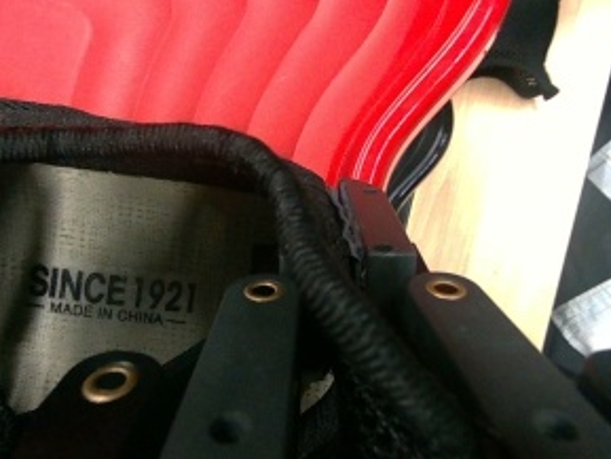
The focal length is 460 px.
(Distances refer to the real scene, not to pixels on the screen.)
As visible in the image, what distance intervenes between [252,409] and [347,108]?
133 mm

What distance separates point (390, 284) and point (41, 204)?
0.094 m

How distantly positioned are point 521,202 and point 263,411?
1.472 ft

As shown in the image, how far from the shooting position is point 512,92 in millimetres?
452

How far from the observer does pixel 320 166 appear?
17.2cm

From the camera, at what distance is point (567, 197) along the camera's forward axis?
439 millimetres

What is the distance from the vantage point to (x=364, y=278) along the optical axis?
8.7 centimetres

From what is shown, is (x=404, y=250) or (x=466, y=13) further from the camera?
(x=466, y=13)

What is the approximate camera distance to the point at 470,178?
0.458 meters

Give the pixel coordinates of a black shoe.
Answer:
(165, 153)

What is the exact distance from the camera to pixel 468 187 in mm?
458

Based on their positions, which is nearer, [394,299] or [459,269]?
[394,299]

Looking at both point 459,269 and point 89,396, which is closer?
point 89,396

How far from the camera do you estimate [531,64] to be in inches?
16.11

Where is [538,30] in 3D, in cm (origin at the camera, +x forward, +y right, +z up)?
(40.2, 20.4, 17.4)

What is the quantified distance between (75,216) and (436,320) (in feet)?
0.323

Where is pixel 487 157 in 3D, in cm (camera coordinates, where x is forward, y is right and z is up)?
(45.5, 17.9, 7.1)

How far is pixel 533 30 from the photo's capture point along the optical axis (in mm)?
401
